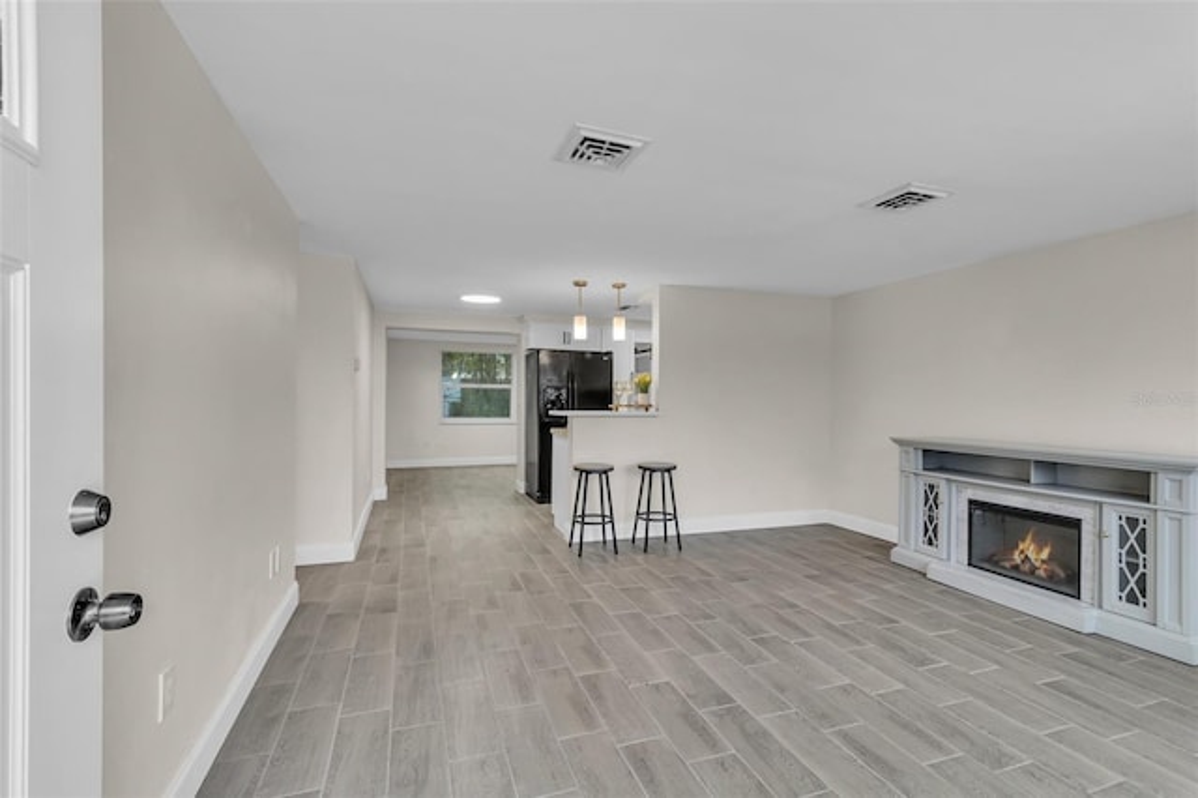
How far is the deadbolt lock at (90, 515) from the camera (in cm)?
76.7
